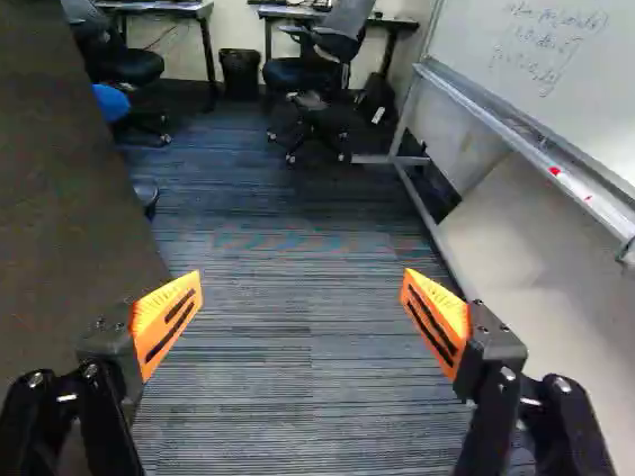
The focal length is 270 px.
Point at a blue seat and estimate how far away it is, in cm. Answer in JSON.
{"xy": [109, 102], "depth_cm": 106.6}
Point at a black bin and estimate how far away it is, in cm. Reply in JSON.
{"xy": [240, 71], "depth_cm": 244.7}
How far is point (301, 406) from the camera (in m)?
0.848
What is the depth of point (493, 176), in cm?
110.8
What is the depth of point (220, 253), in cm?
126.7
